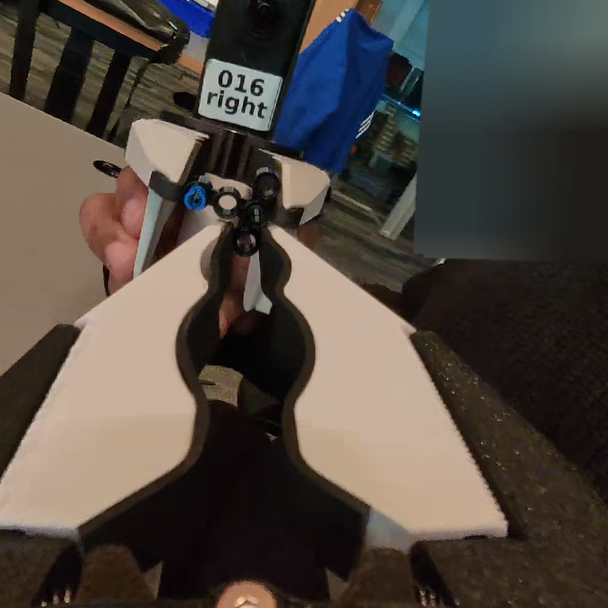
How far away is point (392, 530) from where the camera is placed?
67 mm

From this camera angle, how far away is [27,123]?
46.4cm

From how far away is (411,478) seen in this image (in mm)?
73

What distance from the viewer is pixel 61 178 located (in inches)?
15.98

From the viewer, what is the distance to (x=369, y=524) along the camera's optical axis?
2.68 inches

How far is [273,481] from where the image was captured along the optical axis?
0.243 meters

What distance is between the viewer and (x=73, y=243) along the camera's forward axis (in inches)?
13.34

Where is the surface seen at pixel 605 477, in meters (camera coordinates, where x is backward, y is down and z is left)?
(-0.184, 0.054, -0.094)

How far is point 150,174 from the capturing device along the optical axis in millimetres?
145

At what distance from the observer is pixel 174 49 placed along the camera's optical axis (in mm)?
1428
